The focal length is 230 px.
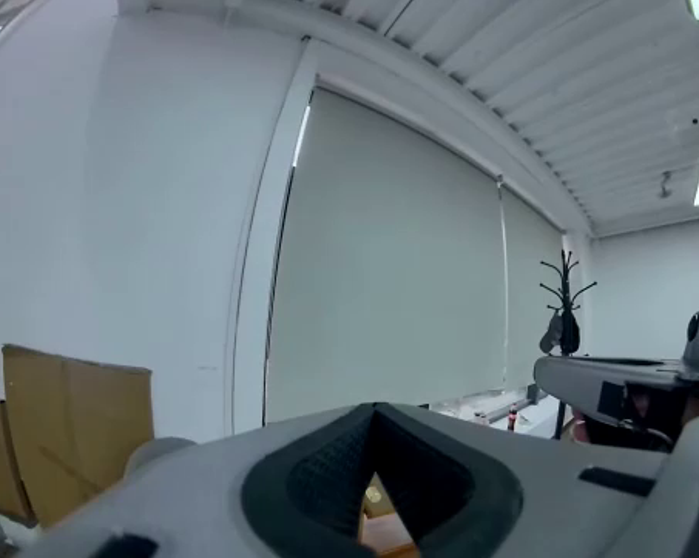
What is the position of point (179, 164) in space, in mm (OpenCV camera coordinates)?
(-626, -427, 724)

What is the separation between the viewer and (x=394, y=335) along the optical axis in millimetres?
1198

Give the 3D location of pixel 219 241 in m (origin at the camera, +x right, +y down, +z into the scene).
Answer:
(-0.449, -0.134, 0.761)

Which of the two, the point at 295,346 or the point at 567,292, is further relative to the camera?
the point at 567,292

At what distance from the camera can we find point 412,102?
1.340m

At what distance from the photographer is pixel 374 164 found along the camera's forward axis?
1.287m

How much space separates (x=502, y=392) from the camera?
1555mm

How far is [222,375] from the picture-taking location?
0.700 m

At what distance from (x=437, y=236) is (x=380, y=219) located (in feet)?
1.397

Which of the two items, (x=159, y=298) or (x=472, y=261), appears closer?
(x=159, y=298)

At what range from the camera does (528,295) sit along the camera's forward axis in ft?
6.027

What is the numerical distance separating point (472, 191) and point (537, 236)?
1183 millimetres

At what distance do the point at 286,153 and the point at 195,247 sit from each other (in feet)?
1.648

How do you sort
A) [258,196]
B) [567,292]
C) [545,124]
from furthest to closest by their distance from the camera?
[545,124]
[567,292]
[258,196]

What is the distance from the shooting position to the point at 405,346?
1217mm

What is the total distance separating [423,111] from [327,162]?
33.74 inches

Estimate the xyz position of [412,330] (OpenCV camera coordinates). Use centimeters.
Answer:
(35.2, 28.9, 124.9)

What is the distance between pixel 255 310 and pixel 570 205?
3.508m

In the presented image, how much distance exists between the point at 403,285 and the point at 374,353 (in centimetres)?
40.3

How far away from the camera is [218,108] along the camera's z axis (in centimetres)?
80.0

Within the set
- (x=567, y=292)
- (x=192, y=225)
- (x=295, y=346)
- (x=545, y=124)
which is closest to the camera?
(x=192, y=225)

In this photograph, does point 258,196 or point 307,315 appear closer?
point 258,196

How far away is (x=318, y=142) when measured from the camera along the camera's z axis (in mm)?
1163
